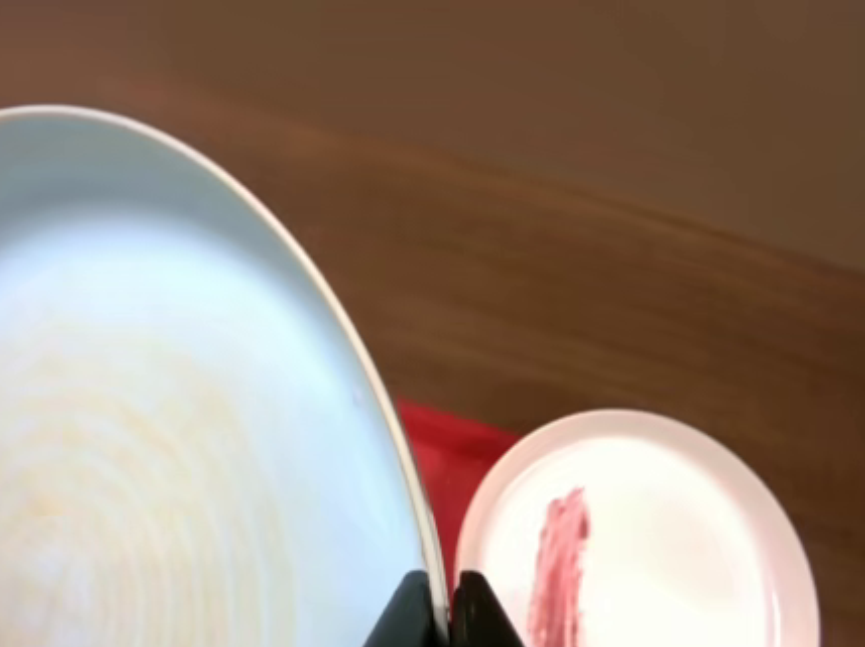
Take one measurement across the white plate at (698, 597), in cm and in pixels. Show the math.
Real size ≈ 17.8 cm
Opposite edges: (460, 568), (807, 568)
Apparent size = 807 - 460 = 347 px
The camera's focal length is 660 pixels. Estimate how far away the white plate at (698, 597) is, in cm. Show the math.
Depth = focal length * real size / apparent size = 660 * 17.8 / 347 = 33.9 cm
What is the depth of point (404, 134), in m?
0.501
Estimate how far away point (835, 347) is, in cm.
46.7
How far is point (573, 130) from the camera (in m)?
0.466
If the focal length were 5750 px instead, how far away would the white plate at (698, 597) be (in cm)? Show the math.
Depth = focal length * real size / apparent size = 5750 * 17.8 / 347 = 295.0 cm
